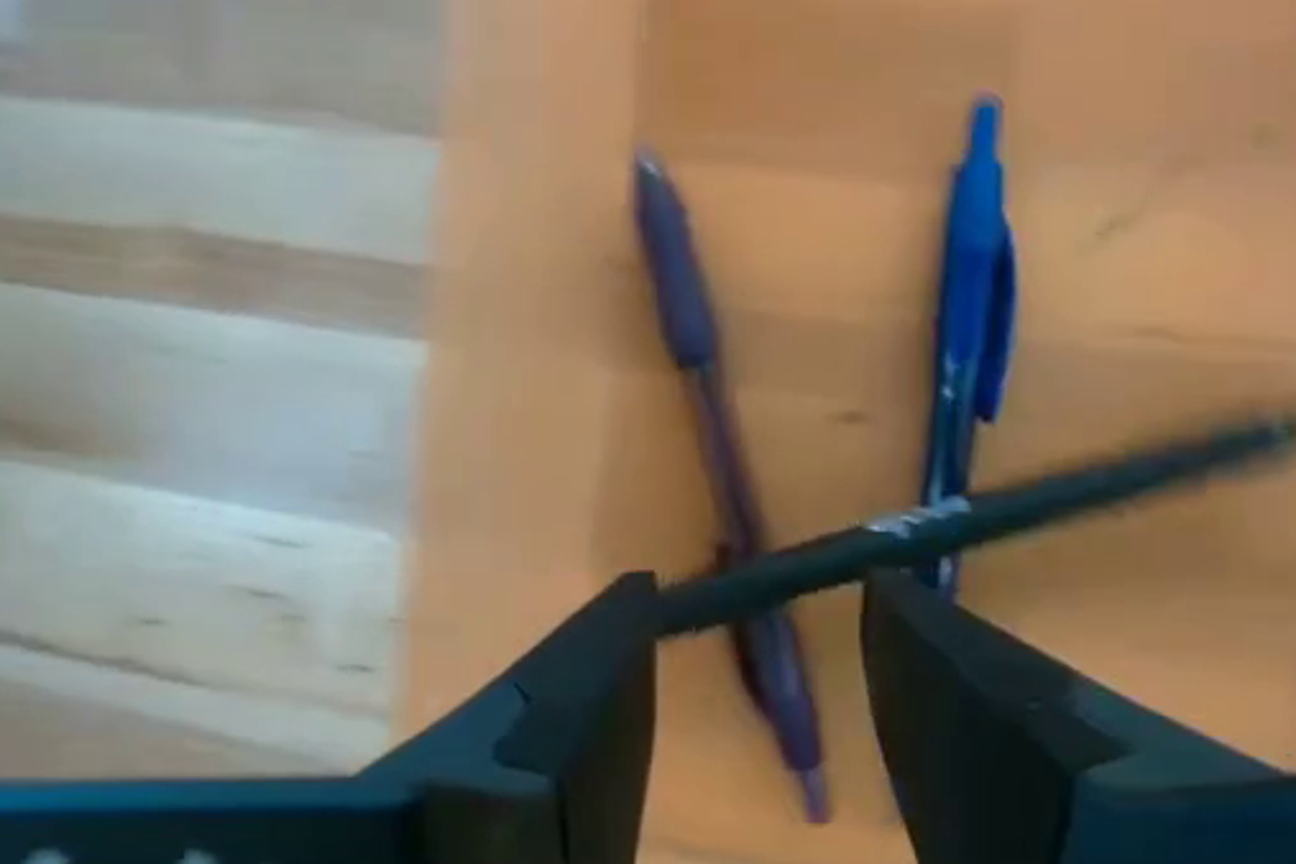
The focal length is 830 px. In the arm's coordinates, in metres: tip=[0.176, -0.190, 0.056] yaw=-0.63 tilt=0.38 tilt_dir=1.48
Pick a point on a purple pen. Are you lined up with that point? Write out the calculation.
Purple pen: pixel (722, 479)
Where the gripper would land: (800, 551)
Error right in the picture ≈ -0.018 m
Error up in the picture ≈ 0.013 m
Picture right, in the arm's axes = (cos(yaw), sin(yaw)) = (cos(-0.63), sin(-0.63)) = (0.808, -0.589)
Picture up, in the arm's axes = (-sin(yaw), cos(yaw)) = (0.589, 0.808)
Move = error right × picture right + error up × picture up = -0.018 × (0.808, -0.589) + 0.013 × (0.589, 0.808) = (-0.007, 0.021) m
New position = tip + move = (0.176, -0.190) + (-0.007, 0.021) = (0.169, -0.169) m
Distance to move = √((-0.007)² + 0.021²) = 0.022 m
Lined up (within 0.02 m)? 0.022 ≥ 0.02, so no
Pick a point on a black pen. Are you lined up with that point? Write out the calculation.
Black pen: pixel (980, 520)
Where the gripper would land: (800, 551)
Error right in the picture ≈ 0.034 m
Error up in the picture ≈ 0.006 m
Picture right, in the arm's axes = (cos(yaw), sin(yaw)) = (cos(-0.63), sin(-0.63)) = (0.808, -0.589)
Picture up, in the arm's axes = (-sin(yaw), cos(yaw)) = (0.589, 0.808)
Move = error right × picture right + error up × picture up = 0.034 × (0.808, -0.589) + 0.006 × (0.589, 0.808) = (0.031, -0.015) m
New position = tip + move = (0.176, -0.190) + (0.031, -0.015) = (0.207, -0.205) m
Distance to move = √(0.031² + (-0.015)²) = 0.034 m
Lined up (within 0.02 m)? 0.034 ≥ 0.02, so no
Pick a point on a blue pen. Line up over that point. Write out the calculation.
Blue pen: pixel (964, 290)
Where the gripper would land: (800, 551)
Error right in the picture ≈ 0.030 m
Error up in the picture ≈ 0.050 m
Picture right, in the arm's axes = (cos(yaw), sin(yaw)) = (cos(-0.63), sin(-0.63)) = (0.808, -0.589)
Picture up, in the arm's axes = (-sin(yaw), cos(yaw)) = (0.589, 0.808)
Move = error right × picture right + error up × picture up = 0.030 × (0.808, -0.589) + 0.050 × (0.589, 0.808) = (0.054, 0.023) m
New position = tip + move = (0.176, -0.190) + (0.054, 0.023) = (0.230, -0.167) m
Distance to move = √(0.054² + 0.023²) = 0.059 m
Lined up before the move (within 0.02 m)? 0.059 ≥ 0.02, so no
